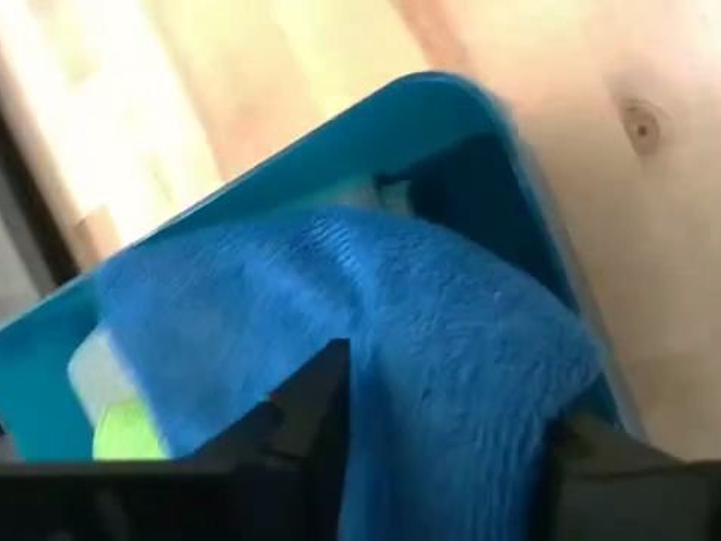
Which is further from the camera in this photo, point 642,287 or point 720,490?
point 642,287

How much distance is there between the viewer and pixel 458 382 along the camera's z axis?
8.0cm

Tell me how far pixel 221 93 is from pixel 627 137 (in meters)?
0.15

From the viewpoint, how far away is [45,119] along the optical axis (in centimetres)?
26.3

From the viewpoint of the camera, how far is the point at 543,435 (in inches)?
2.57

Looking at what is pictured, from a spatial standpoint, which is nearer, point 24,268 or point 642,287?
point 642,287

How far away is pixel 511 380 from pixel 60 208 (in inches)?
11.21

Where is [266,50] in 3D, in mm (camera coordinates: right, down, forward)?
(-37, -87, 191)

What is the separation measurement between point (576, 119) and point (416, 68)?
55 millimetres

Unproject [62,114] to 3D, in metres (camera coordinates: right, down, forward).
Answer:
(-0.159, -0.083, 0.256)

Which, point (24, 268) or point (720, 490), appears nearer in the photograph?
point (720, 490)

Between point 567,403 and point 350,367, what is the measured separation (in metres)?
0.04

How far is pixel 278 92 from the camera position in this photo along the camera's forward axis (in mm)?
193

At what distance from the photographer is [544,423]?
6.8cm

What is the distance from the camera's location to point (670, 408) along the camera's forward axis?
15.6 cm

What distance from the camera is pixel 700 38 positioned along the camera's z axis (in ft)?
0.43

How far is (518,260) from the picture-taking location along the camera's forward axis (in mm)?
163
